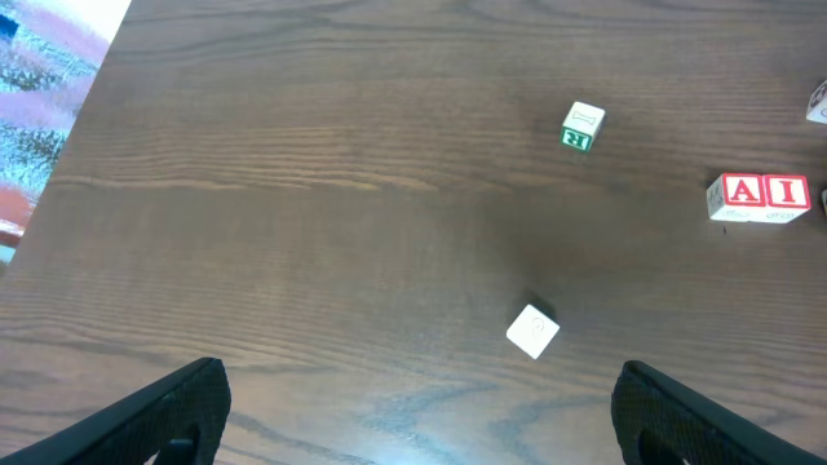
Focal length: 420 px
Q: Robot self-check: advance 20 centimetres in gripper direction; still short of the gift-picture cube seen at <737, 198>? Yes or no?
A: Yes.
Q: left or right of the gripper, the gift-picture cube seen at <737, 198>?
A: Right.
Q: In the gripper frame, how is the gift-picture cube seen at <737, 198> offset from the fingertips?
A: 25.9 centimetres right, then 5.1 centimetres down, then 24.4 centimetres forward.
